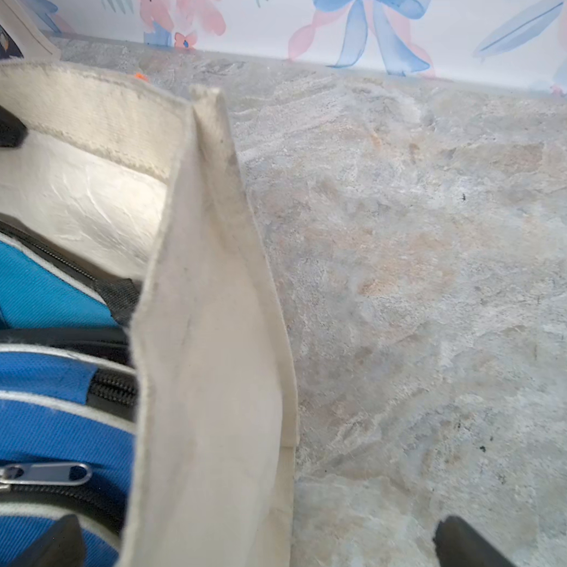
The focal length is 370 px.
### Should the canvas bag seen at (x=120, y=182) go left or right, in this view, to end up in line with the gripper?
right

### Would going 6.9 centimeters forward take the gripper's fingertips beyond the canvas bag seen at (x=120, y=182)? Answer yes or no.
no

